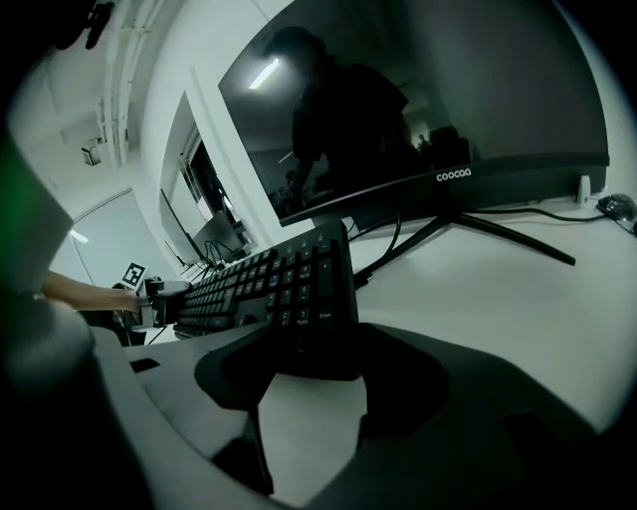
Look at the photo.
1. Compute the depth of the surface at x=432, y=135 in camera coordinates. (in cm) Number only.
12.4
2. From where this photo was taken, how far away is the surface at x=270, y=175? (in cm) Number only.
26.5
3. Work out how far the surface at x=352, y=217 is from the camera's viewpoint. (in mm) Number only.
343
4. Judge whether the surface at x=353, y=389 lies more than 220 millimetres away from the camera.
Nope.
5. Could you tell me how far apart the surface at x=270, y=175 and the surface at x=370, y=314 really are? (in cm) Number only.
28.6
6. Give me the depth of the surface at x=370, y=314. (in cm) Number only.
16.8
